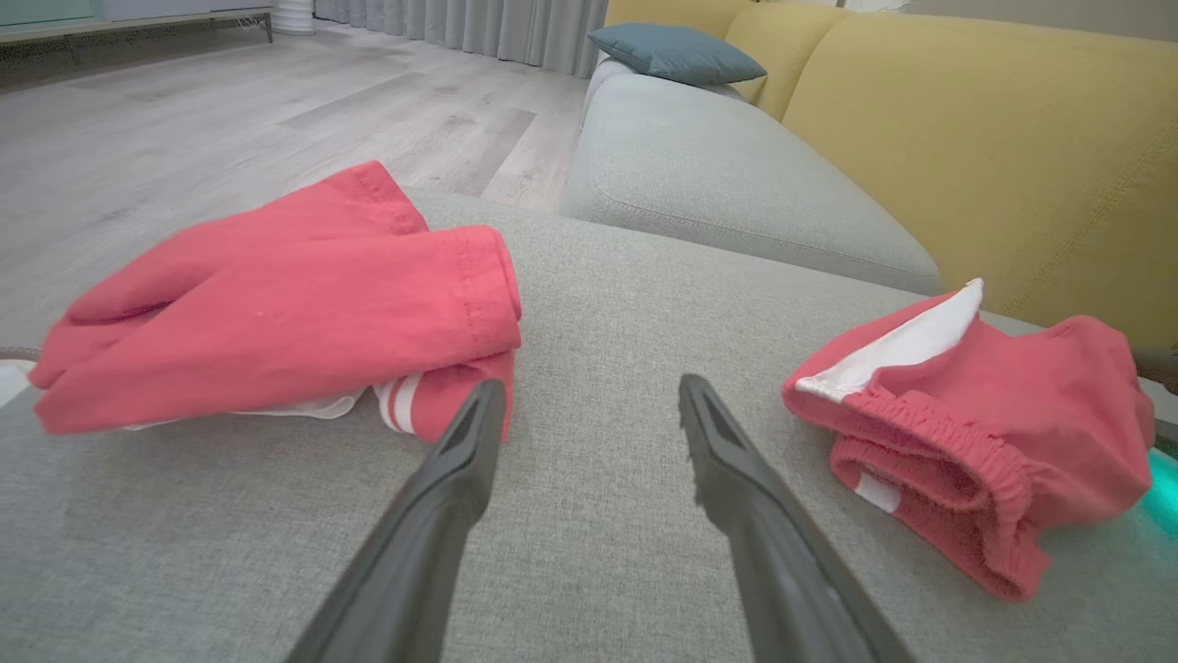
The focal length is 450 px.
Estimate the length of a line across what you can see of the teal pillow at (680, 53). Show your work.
Physical size ≈ 64.7 cm
Edges: (590, 33), (765, 73)
Size in pixels = sqrt((765 - 590)^2 + (73 - 33)^2) = 180 px
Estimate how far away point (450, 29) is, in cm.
313.5
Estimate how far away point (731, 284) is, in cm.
35.8
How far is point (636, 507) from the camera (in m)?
0.187
